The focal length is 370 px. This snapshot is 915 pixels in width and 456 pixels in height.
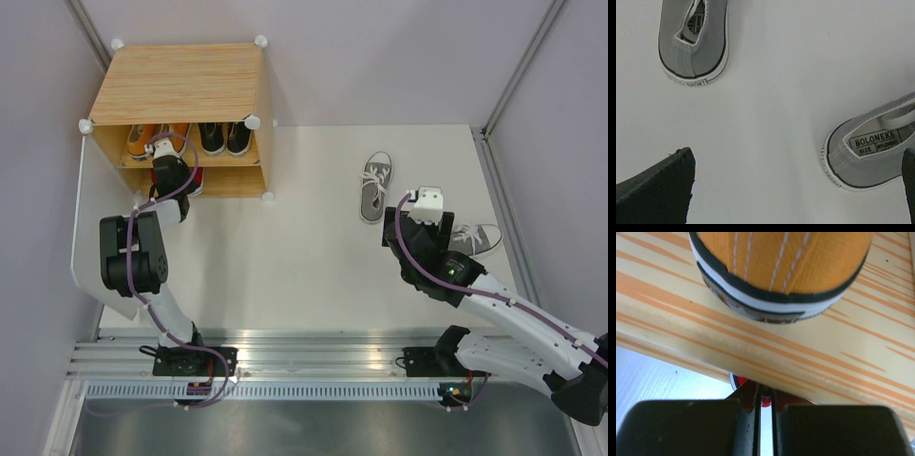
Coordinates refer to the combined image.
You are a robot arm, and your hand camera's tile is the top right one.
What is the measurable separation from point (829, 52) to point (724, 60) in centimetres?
10.9

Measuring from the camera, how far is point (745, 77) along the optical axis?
0.373 metres

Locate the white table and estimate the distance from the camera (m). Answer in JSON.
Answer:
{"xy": [812, 49], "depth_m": 0.384}

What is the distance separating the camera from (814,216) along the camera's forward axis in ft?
1.087

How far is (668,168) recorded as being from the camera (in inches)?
4.93

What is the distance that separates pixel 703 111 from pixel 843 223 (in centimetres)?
16.9

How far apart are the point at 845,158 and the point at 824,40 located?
6.13 inches

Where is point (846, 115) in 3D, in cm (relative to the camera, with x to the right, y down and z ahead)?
(8.1, 0.4, 36.2)

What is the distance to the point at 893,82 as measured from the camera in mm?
373

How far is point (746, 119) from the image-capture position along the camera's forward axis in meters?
0.360

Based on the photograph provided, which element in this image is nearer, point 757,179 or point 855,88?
point 757,179

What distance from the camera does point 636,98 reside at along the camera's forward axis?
0.366 metres

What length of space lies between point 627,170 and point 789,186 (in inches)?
5.80

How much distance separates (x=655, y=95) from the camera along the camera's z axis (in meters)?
0.367

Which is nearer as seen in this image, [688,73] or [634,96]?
[688,73]

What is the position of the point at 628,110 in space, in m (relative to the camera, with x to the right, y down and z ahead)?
(-0.130, -0.002, 0.362)

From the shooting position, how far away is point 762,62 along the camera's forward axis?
37.9cm
